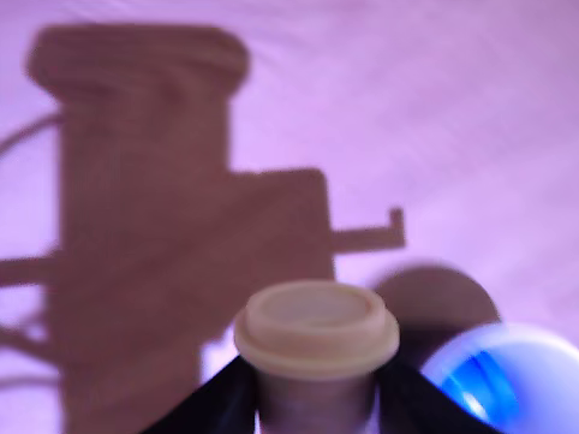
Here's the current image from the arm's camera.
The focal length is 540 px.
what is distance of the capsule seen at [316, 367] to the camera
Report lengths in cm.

10.2 cm

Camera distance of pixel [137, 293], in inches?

9.4 in

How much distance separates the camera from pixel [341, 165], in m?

0.263 m

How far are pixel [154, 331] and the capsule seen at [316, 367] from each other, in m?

0.154 m

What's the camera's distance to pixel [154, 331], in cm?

23.9 cm

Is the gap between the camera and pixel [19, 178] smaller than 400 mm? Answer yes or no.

Yes

